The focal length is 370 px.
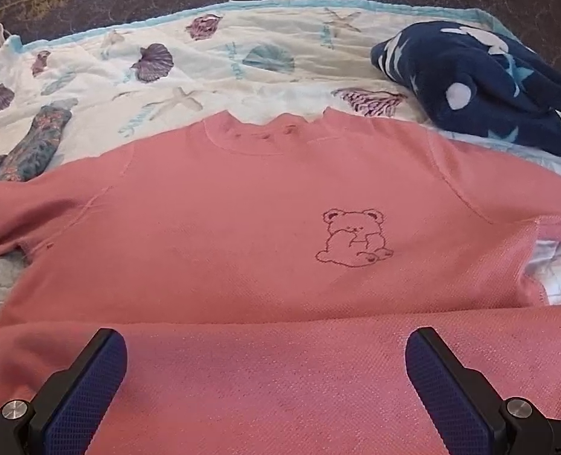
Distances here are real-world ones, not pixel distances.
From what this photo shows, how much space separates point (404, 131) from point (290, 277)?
7.91 inches

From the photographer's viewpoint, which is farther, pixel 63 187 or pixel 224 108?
pixel 224 108

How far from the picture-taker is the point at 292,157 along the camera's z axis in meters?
0.316

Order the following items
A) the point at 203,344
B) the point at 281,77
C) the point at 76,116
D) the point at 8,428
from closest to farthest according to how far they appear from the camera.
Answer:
1. the point at 8,428
2. the point at 203,344
3. the point at 76,116
4. the point at 281,77

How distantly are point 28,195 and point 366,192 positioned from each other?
0.316m

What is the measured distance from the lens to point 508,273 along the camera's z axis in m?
0.191

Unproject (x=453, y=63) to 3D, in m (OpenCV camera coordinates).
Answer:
(0.170, -0.160, 0.313)

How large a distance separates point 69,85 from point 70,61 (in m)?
0.131

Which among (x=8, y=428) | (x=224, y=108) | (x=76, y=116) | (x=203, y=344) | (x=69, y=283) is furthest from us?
(x=76, y=116)

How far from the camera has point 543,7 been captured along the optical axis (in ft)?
2.279

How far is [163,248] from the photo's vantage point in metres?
0.247

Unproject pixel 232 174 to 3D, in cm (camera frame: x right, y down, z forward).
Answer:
(-3.9, -4.4, 30.6)

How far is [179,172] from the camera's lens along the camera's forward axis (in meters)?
0.317

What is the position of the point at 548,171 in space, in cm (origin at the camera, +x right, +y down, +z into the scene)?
(26.3, -5.5, 29.3)

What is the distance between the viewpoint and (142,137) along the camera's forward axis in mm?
399

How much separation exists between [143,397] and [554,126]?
460 millimetres

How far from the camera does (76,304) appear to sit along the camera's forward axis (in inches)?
8.45

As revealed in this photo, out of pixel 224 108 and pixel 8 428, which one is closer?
pixel 8 428

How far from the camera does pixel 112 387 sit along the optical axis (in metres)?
0.097

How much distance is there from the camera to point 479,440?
0.210 feet

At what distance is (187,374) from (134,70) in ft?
2.503

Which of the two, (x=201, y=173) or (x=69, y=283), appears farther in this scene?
(x=201, y=173)
